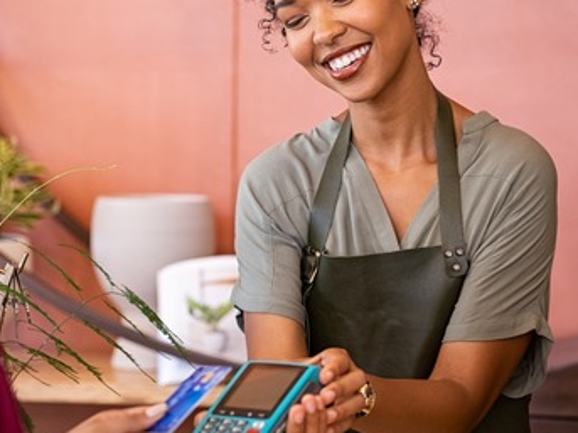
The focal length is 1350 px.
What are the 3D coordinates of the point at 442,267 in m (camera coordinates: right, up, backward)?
(0.22, -0.07, -1.96)

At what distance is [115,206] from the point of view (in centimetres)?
323

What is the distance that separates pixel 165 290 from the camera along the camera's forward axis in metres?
3.09

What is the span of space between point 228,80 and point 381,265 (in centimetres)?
147

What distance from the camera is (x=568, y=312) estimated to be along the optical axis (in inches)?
118

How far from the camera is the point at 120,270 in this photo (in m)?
3.21

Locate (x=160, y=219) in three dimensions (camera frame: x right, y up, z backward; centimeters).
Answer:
(-30, -1, -319)

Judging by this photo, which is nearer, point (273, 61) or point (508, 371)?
point (508, 371)

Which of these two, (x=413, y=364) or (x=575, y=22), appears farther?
(x=575, y=22)

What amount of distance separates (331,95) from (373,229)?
1293 mm

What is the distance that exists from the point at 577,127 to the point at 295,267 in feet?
3.82

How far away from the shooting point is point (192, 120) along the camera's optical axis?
342 cm

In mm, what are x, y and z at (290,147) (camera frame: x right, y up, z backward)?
(3, 108, -2100)

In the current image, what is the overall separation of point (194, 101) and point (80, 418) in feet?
2.70

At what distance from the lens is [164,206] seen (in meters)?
3.19

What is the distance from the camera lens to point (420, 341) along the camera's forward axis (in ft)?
6.48

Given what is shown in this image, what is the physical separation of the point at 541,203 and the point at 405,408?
394mm

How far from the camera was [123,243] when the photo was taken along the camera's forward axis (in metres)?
3.21

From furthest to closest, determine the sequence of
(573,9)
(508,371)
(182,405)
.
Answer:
(573,9), (508,371), (182,405)

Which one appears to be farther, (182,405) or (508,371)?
(508,371)

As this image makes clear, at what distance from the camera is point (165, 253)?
126 inches

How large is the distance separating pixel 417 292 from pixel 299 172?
0.86 feet

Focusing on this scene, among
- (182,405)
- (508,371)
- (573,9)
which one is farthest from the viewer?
(573,9)
